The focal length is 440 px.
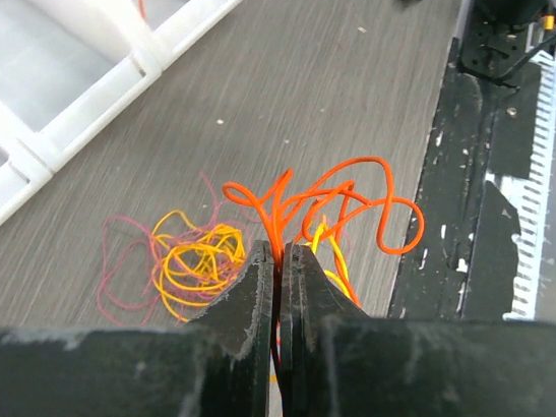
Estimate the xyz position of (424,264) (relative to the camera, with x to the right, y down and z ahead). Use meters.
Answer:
(0.128, 0.049, 0.380)

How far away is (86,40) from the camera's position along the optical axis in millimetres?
383

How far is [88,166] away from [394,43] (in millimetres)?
324

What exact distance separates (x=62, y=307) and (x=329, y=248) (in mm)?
211

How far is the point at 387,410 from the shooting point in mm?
30

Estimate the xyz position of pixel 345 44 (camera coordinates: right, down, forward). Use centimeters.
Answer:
(6.9, -16.8, 44.3)

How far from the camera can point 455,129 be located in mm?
429

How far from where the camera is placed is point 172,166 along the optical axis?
376 mm

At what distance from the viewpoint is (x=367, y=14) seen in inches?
18.12

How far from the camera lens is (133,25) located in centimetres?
34.2

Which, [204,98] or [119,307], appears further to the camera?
[204,98]

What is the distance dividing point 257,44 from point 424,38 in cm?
18.2

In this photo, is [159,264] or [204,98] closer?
[159,264]

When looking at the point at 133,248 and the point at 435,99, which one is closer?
the point at 133,248

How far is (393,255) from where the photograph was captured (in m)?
0.38

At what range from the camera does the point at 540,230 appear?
0.41 meters

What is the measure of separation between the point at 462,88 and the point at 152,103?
12.23 inches
